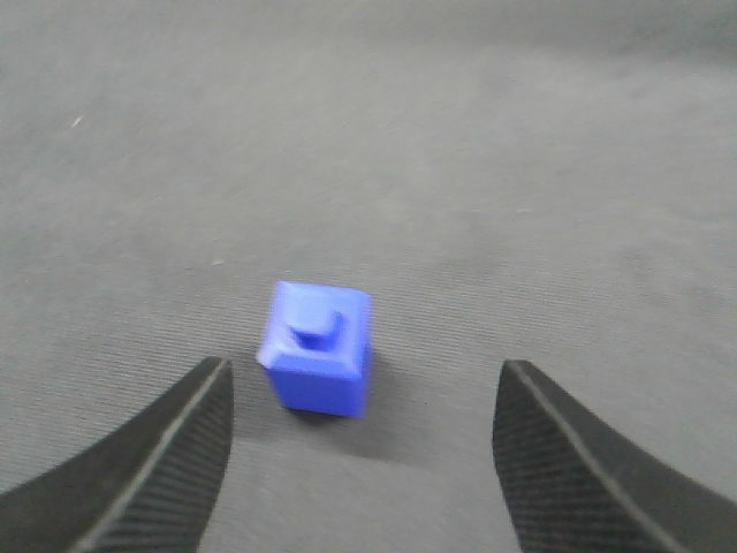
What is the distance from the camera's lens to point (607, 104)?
456 millimetres

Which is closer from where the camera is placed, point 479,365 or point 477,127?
point 479,365

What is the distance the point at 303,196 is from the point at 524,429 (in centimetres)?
32.1

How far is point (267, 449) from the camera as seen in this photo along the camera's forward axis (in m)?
0.318

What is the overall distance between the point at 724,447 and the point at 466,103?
293 millimetres

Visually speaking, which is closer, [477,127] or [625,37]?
[477,127]

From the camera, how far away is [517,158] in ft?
1.400

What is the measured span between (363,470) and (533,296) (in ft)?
0.499

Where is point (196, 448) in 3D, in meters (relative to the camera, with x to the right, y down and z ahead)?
(-0.029, 0.033, 0.098)

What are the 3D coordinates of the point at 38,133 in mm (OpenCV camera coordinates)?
(-253, -96, 442)

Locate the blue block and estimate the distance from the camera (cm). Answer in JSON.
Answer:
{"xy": [317, 345], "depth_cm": 27.3}

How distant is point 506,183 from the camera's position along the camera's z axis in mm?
414

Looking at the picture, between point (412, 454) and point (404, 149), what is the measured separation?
0.224 meters

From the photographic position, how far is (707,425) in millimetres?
325

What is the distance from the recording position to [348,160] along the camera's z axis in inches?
16.80

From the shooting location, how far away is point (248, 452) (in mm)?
317

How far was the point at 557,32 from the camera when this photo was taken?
1.644 feet
